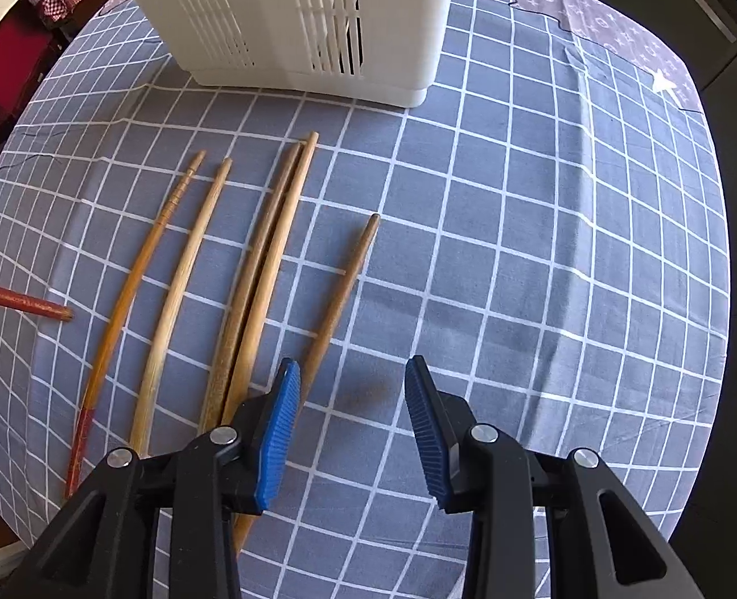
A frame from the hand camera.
1. How much distance separates the camera from the spot at [242, 26]? No need to be exact.
The camera depth at the spot at [242, 26] is 11 cm.
2. Work out how far the spot at [455, 7] is from the camera's viewpoint. No need to be exact.
The spot at [455, 7] lies at roughly 16 cm from the camera.
3. how far apart the spot at [528, 182] and the spot at [242, 26]
No need to be exact.
The distance separating the spot at [528, 182] and the spot at [242, 26] is roughly 14 cm.
4. Estimate, in the real 3D scene, the distance from the spot at [70, 293] to the spot at [112, 46]. No need to be exact.
Between the spot at [70, 293] and the spot at [112, 46], the distance is 21 cm.
5. Is the spot at [142, 245] further away from the camera than the spot at [112, 46]? Yes or no?
No
